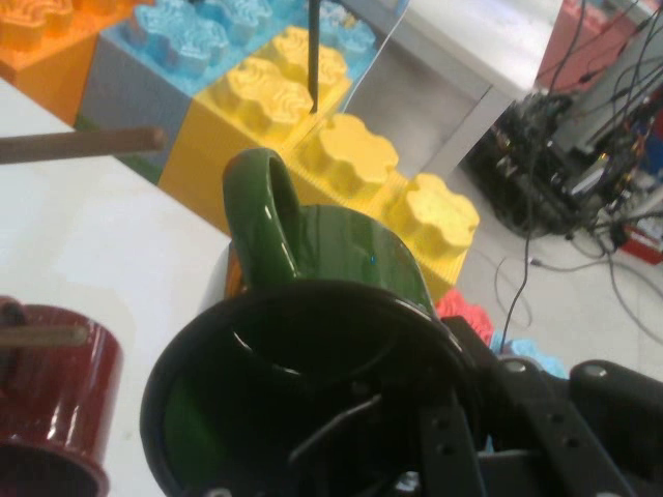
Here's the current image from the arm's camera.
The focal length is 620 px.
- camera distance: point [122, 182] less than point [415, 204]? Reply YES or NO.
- YES
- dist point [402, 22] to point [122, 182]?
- Approximately 90.1 centimetres
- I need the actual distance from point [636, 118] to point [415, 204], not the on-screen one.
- Approximately 186.4 centimetres
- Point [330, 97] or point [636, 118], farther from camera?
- Point [636, 118]
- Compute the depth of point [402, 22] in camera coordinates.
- Approximately 132.3 centimetres
